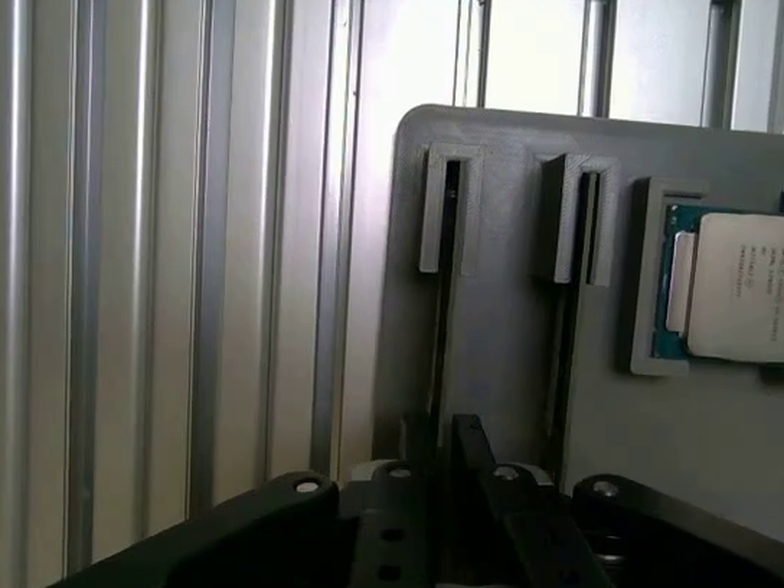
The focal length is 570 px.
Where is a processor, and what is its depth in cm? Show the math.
Pixel: (753, 286)
Endpoints: (743, 362), (755, 212)
Span in the image = √((755 − 743)² + (362 − 212)²) = 150 px
Real span ≈ 4.4 cm
Depth = focal length × real span ÷ span in the image = 570 × 4.4 ÷ 150 = 16.7 cm
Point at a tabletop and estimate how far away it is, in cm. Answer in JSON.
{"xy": [110, 275], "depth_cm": 18.2}
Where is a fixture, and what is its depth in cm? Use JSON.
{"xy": [515, 394], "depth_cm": 17.6}
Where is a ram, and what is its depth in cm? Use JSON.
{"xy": [440, 319], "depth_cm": 17.2}
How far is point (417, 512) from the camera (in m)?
0.094
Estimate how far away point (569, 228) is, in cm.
15.2
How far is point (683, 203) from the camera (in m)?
0.165
